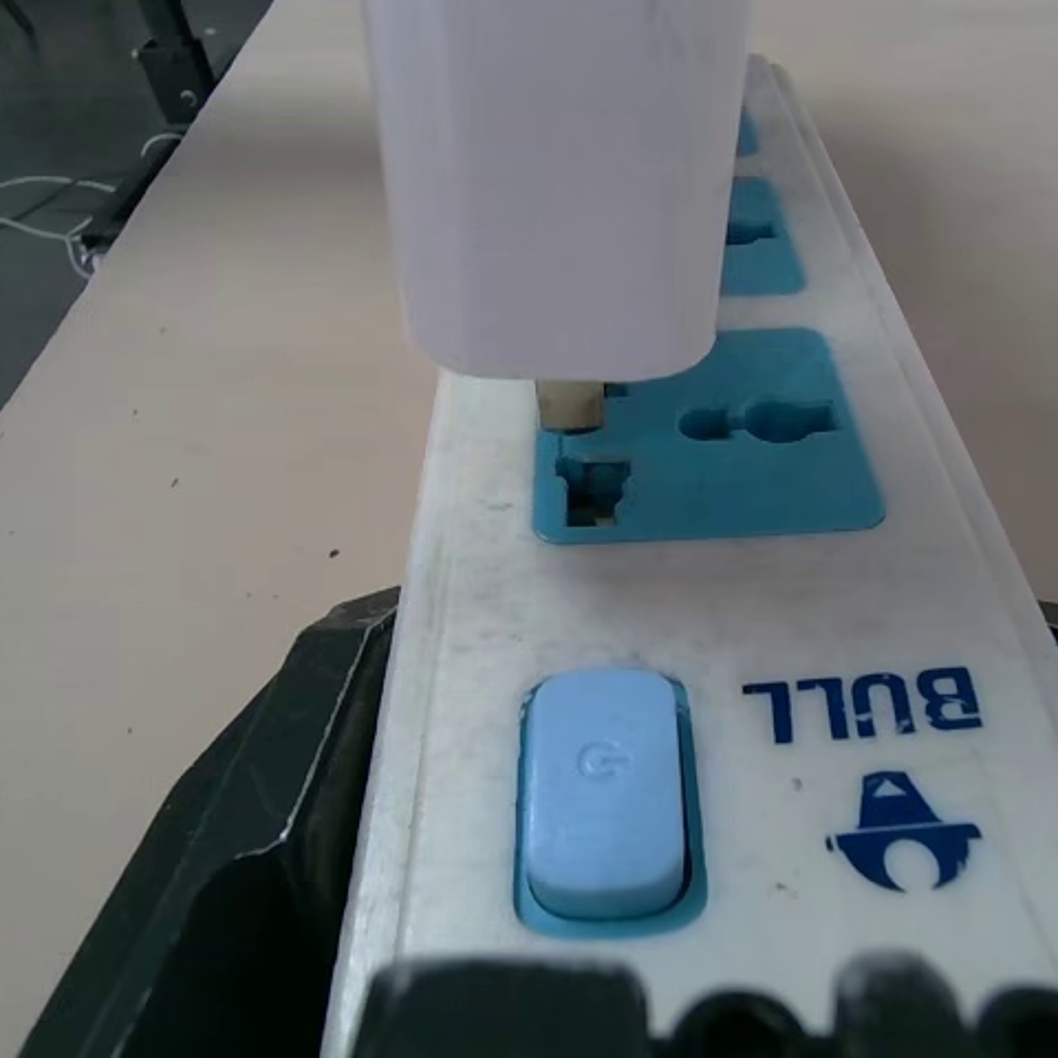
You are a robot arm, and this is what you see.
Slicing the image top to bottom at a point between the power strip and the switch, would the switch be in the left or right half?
Left
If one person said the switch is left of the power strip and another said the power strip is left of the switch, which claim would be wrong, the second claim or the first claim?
The second claim
